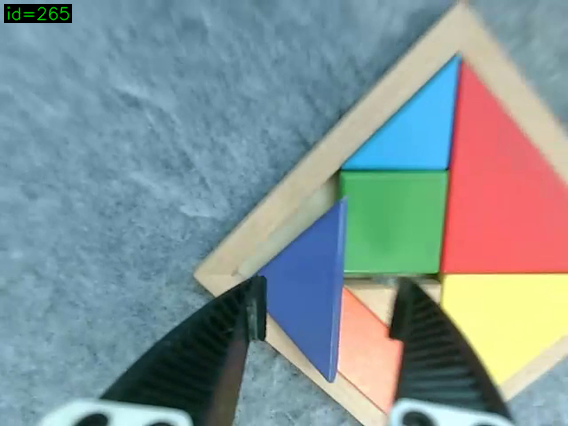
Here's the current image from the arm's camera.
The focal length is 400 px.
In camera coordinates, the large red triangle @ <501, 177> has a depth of 5 inches.
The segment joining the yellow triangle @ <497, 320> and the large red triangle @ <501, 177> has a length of 2 inches.
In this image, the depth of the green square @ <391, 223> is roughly 5 inches.
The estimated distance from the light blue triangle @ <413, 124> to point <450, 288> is 2 inches.
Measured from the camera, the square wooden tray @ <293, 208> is 5 inches away.
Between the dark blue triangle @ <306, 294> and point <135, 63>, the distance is 4 inches.
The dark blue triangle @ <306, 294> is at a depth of 5 inches.
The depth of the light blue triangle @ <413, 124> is 5 inches.
